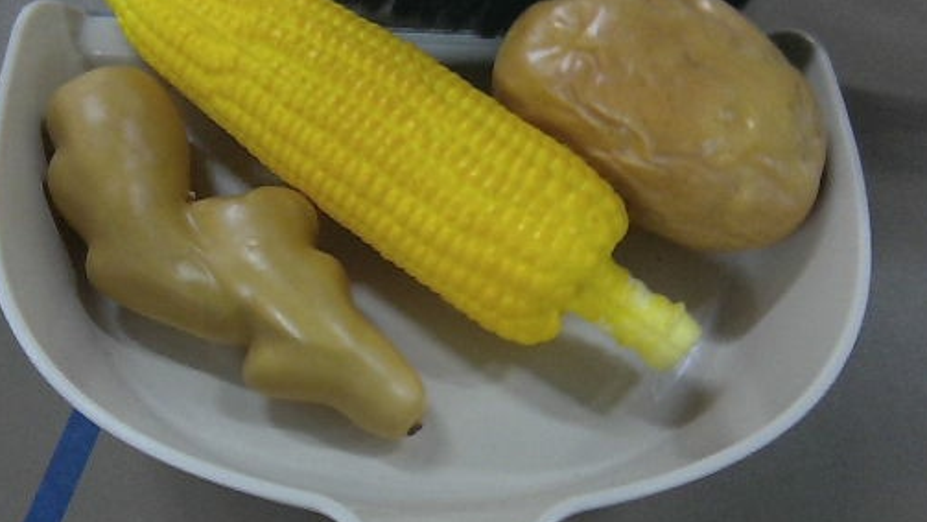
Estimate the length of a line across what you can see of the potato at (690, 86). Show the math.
Real size ≈ 4.9 cm
Edges: (606, 177), (750, 22)
Apparent size = √((750 - 606)² + (177 - 22)²) = 212 px
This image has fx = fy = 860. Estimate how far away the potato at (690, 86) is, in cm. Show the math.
Depth = focal length · real size / apparent size = 860 · 4.9 / 212 = 19.9 cm
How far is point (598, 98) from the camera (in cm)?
19.7
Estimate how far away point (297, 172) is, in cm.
21.6
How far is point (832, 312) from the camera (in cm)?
20.3
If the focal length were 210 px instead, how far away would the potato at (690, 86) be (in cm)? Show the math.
Depth = focal length · real size / apparent size = 210 · 4.9 / 212 = 4.9 cm
